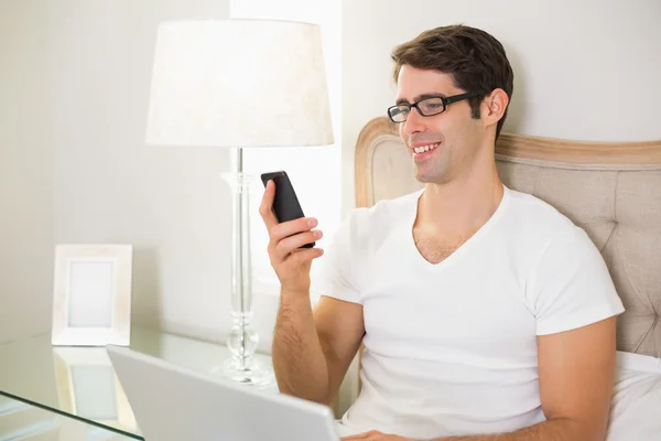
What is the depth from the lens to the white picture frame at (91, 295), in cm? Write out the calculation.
Edge pixels: (91, 244), (91, 346)
True size parallel to the image plane ≈ 20.0 cm
Size in the image = 346 − 244 = 102 px
Focal length ≈ 1540 px
Distance = focal length × true size ÷ size in the image = 1540 × 20.0 ÷ 102 = 302.0 cm
